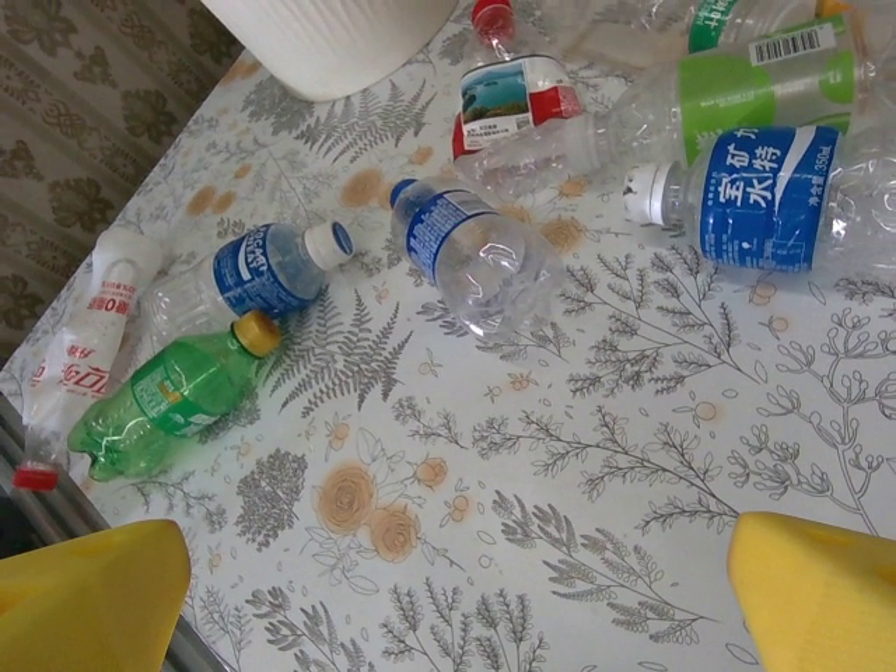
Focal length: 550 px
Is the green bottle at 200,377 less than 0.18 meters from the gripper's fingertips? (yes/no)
No.
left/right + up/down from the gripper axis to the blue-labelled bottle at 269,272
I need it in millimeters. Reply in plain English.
In the gripper's own frame, pointing the fingers straight at the blue-labelled bottle at 269,272 calls for a shift of 121 millimeters left and 44 millimeters down.
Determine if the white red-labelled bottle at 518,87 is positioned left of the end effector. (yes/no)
No.
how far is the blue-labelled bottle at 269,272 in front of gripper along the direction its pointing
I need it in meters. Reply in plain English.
The fingertips would draw even with the blue-labelled bottle at 269,272 after a forward move of 0.28 meters.
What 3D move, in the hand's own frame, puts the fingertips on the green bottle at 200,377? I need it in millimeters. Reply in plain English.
Using the gripper's own axes, the move from the fingertips to the green bottle at 200,377 is 163 millimeters left, 103 millimeters down and 241 millimeters forward.
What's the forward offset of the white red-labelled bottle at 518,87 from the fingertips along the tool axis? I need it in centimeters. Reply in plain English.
Along the tool axis, the white red-labelled bottle at 518,87 sits beyond the tool tip by 33 centimeters.
